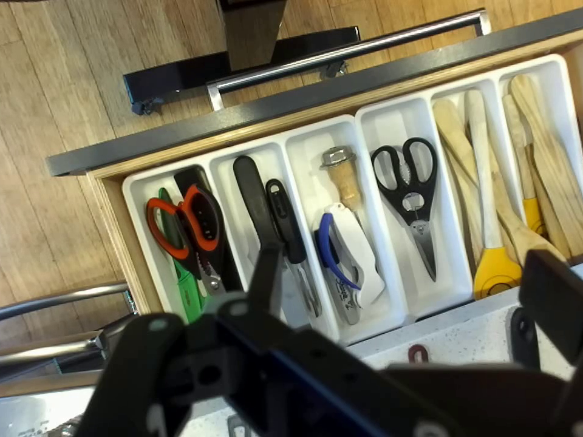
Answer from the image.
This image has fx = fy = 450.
Prompt: Please tell me the depth of pixel (484, 116) as seen from the camera. (Unit: cm) No need to be exact.
Response: about 56 cm

Prompt: Of pixel (147, 158) and the white-and-blue gadget, which one is farther from the camera?
Response: the white-and-blue gadget

Prompt: Locate a white tray and estimate the distance from the camera (cm).
Response: (394, 124), 57 cm

